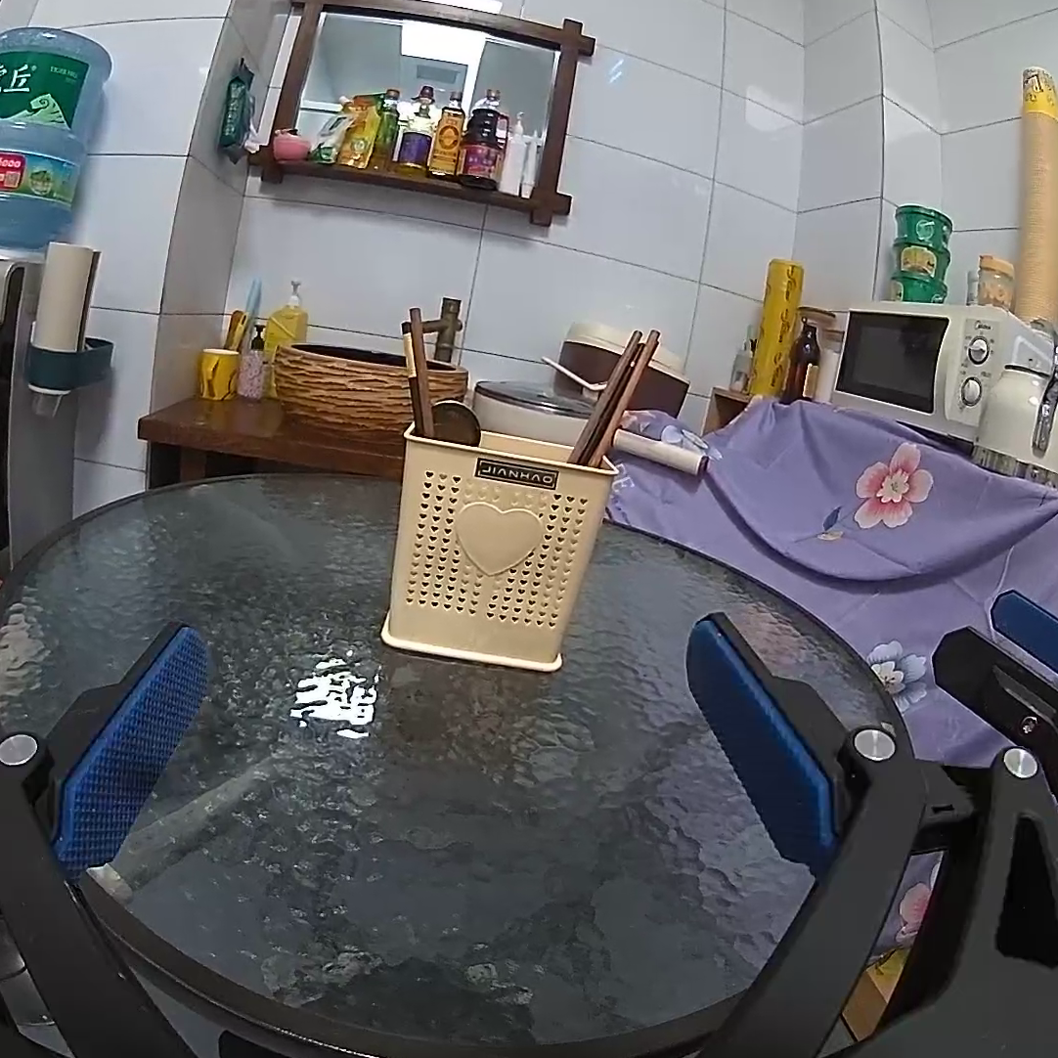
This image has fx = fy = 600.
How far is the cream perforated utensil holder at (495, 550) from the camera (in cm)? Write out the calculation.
Actual span ≈ 13.0 cm
Opposite edges: (398, 533), (588, 563)
Span in the image = √((588 - 398)² + (563 - 533)²) = 192 px
Distance = focal length × actual span / span in the image = 600 × 13.0 / 192 = 40.6 cm
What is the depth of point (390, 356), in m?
1.345
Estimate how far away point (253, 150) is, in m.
1.070
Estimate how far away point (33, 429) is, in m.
0.834
